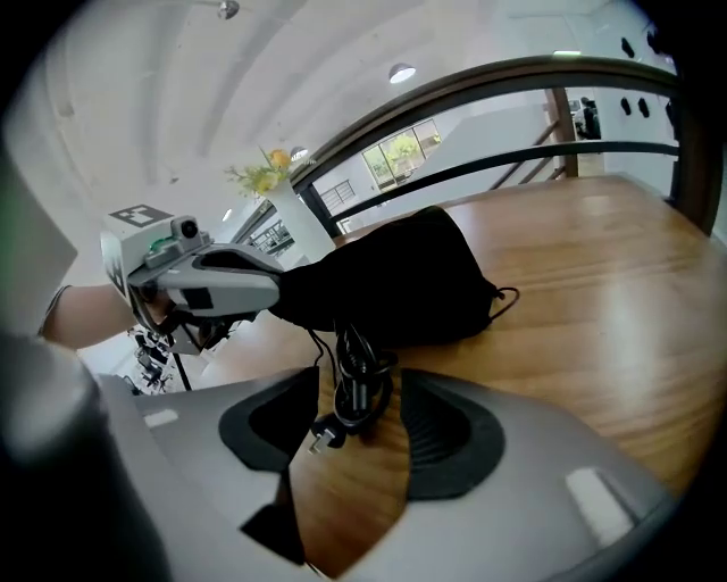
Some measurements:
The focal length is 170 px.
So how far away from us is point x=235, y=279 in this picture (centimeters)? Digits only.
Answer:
10.1
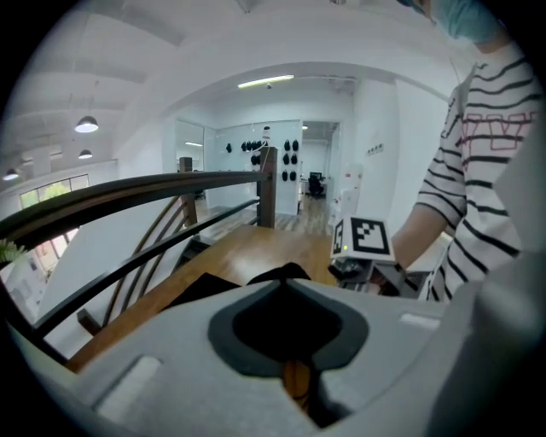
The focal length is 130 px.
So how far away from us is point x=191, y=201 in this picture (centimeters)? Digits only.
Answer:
184.9
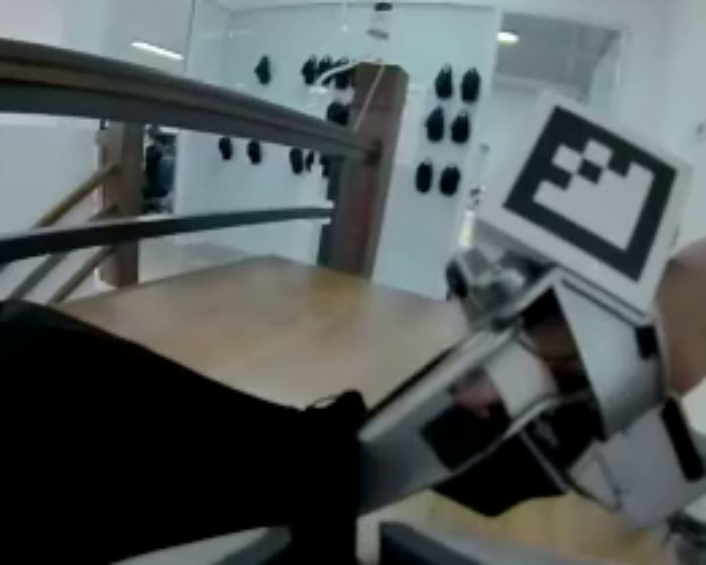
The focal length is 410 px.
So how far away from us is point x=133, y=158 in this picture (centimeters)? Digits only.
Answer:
199.0
